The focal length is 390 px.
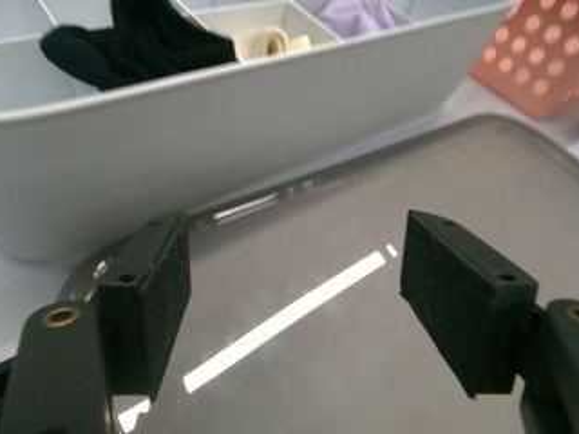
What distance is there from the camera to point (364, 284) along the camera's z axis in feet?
0.585

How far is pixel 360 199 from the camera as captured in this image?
21.2 cm

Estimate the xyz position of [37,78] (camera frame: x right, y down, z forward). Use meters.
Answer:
(-0.111, -0.061, 0.164)

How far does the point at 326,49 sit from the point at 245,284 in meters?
0.099

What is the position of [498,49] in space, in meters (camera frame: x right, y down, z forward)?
(0.154, -0.124, 0.303)

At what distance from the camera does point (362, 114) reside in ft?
0.684

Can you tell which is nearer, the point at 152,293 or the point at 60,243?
the point at 152,293

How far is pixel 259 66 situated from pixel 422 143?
0.494 feet

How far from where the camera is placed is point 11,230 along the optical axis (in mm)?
134

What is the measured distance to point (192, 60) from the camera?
148 millimetres

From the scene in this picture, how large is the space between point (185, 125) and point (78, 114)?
38 millimetres

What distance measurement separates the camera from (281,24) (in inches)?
8.85

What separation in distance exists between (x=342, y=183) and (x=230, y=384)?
12.1cm

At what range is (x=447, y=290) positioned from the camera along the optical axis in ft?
0.268

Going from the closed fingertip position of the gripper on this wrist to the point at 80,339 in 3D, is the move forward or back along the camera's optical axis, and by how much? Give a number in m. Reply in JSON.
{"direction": "back", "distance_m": 0.059}

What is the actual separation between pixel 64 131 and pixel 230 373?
0.324 feet

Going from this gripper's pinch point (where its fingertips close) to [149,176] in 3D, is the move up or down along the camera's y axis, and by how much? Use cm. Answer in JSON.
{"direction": "up", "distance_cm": 2.3}

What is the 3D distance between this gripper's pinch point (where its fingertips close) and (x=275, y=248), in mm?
67

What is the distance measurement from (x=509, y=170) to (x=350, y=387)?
0.182m

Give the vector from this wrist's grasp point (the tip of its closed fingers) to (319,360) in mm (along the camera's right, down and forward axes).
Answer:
(11, 48, 38)

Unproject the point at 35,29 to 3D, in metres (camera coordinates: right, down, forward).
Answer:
(-0.149, -0.110, 0.217)

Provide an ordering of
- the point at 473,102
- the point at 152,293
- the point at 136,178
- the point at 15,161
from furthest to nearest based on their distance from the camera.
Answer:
the point at 473,102 → the point at 136,178 → the point at 15,161 → the point at 152,293

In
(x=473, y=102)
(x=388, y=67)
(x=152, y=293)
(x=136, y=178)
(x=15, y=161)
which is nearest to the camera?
(x=152, y=293)

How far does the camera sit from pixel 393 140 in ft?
0.828

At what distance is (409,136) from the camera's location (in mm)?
256

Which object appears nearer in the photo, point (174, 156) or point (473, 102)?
point (174, 156)

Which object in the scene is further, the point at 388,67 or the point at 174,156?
the point at 388,67
